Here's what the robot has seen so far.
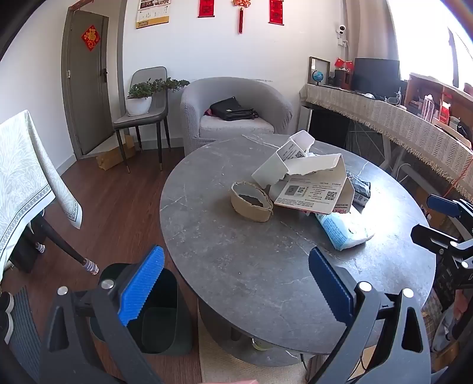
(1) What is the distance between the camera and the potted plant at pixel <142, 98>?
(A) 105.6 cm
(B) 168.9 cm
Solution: A
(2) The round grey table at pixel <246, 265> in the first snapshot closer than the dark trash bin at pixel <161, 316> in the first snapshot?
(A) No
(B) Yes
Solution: B
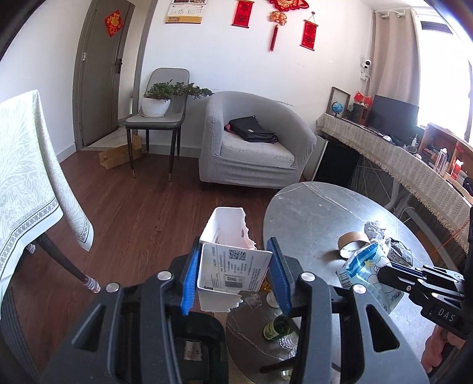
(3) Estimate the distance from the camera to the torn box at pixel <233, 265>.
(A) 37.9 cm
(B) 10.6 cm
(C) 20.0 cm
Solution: B
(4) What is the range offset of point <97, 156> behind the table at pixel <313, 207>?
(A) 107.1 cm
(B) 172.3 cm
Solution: A
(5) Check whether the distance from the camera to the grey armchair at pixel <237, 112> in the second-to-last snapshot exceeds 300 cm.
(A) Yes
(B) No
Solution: B
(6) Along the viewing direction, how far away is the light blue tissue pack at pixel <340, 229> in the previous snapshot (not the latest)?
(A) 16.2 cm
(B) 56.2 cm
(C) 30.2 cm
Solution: A
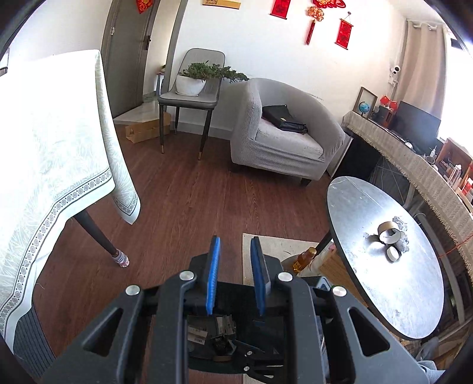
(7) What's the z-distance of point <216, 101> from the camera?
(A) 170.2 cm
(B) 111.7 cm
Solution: B
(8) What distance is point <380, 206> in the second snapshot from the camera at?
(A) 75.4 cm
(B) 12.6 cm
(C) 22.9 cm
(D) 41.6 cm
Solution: D
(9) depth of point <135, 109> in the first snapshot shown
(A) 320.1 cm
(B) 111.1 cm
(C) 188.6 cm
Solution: B
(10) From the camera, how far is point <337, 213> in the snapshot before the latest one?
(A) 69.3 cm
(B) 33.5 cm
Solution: B
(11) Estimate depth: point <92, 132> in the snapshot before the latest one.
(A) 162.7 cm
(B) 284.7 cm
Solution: A
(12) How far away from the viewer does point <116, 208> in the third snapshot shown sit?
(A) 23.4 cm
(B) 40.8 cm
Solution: B
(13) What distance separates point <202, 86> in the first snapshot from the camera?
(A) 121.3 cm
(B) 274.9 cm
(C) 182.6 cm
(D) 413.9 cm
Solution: A
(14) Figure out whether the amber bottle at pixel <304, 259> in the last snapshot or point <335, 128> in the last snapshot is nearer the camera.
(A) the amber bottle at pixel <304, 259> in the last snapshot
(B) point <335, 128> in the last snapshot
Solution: A
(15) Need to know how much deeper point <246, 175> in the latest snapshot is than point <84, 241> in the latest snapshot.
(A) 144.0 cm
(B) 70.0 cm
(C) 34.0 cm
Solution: B
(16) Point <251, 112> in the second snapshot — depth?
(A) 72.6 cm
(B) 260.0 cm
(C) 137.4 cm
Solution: C
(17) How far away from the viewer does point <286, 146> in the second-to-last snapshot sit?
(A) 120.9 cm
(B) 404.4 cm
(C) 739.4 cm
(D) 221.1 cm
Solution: A
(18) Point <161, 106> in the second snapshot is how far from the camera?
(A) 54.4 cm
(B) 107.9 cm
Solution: B
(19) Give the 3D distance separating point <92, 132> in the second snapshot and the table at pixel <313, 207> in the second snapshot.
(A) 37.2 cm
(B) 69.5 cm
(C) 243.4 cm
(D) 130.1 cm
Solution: C
